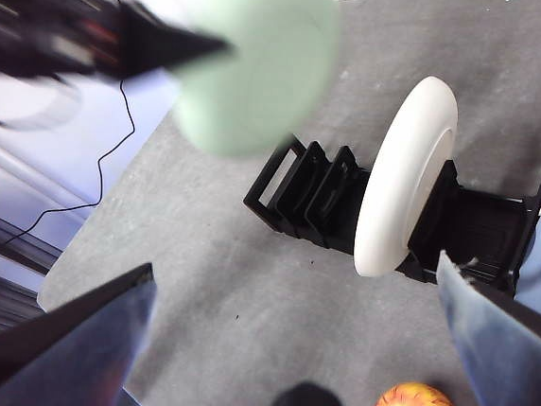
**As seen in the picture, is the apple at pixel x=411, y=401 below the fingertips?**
Yes.

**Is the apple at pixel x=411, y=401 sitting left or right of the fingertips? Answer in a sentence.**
Measured against the claw, the apple at pixel x=411, y=401 lies right.

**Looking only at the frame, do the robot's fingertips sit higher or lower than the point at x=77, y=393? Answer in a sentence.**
The robot's fingertips are higher in the frame.

